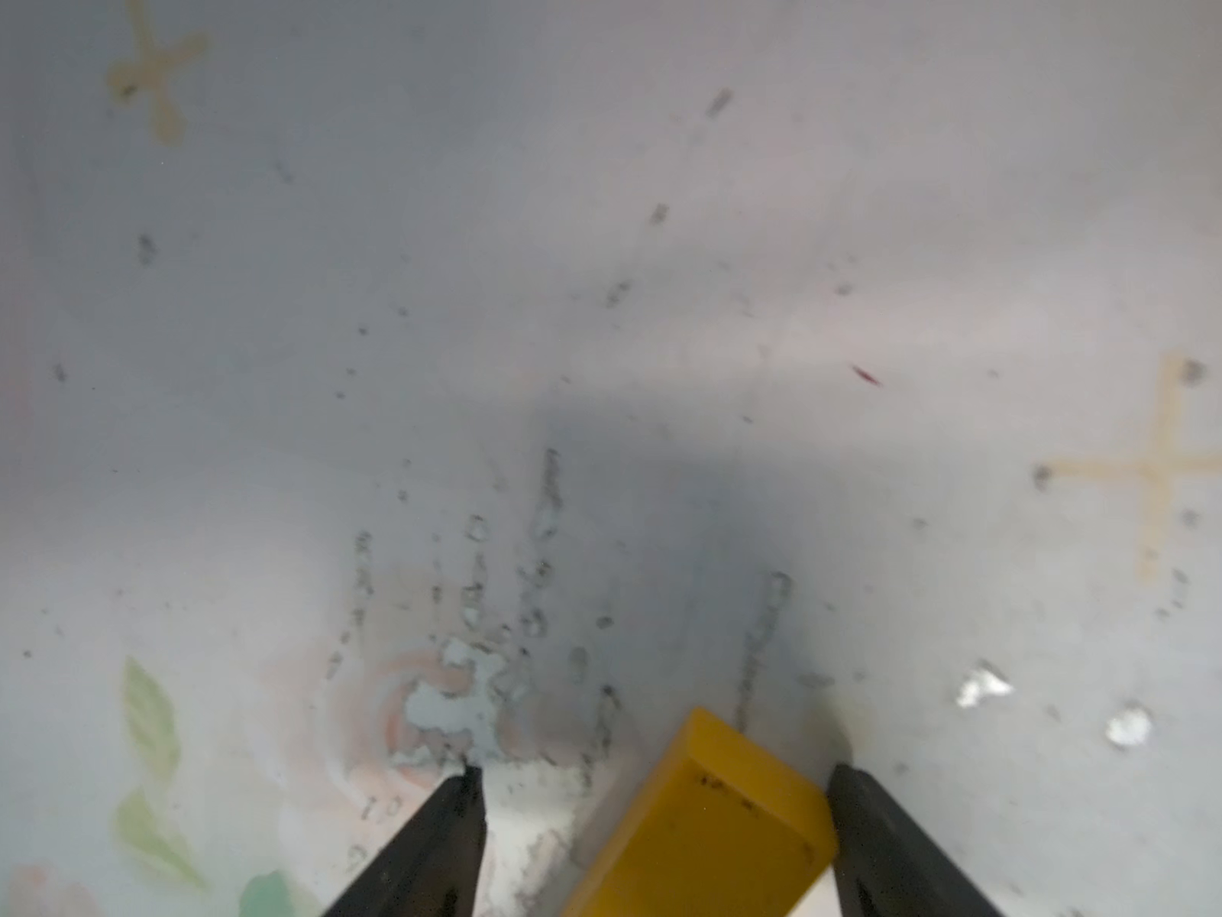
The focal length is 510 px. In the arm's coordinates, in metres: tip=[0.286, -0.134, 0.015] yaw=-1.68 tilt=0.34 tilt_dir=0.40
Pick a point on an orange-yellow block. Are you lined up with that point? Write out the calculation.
Orange-yellow block: pixel (722, 842)
Going straight down, the gripper lands at: (655, 778)
Offset right in the picture: about 0.013 m
Offset up in the picture: about 0.000 m
Picture right, in the arm's axes = (cos(yaw), sin(yaw)) = (cos(-1.68), sin(-1.68)) = (-0.109, -0.994)
Picture up, in the arm's axes = (-sin(yaw), cos(yaw)) = (0.994, -0.109)
Move = offset right * picture right + offset up * picture up = 0.013 * (-0.109, -0.994) + 0.000 * (0.994, -0.109) = (-0.001, -0.013) m
Target = tip + move = (0.286, -0.134) + (-0.001, -0.013) = (0.285, -0.147) m
Length of the move = sqrt((-0.001)^2 + (-0.013)^2) = 0.013 m
Lined up (within 0.02 m)? 0.013 < 0.02, so yes
